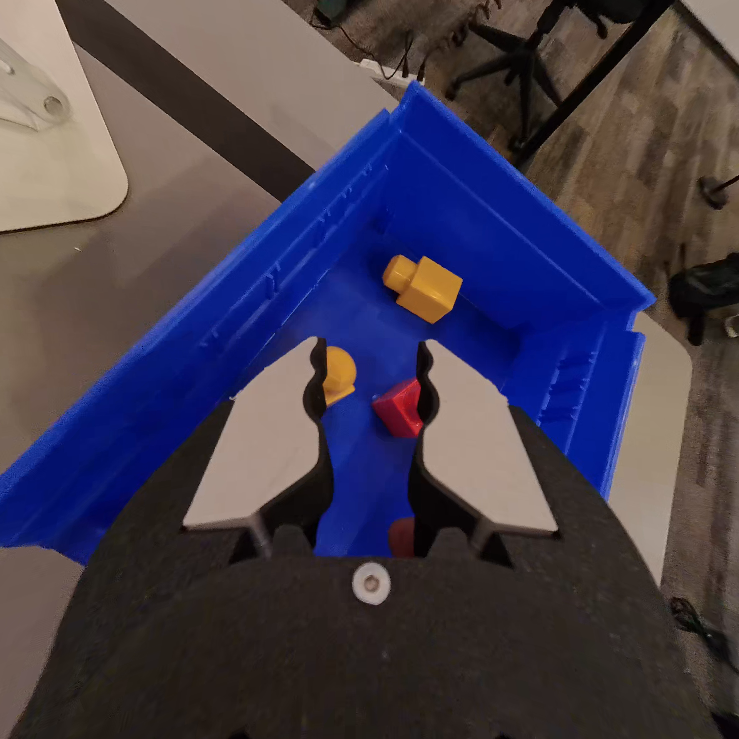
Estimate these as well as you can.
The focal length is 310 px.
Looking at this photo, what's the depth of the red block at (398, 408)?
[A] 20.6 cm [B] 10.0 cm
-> [A] 20.6 cm
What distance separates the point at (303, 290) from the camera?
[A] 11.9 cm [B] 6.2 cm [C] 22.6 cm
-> [C] 22.6 cm
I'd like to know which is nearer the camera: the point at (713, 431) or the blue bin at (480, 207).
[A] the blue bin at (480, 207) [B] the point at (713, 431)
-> [A] the blue bin at (480, 207)
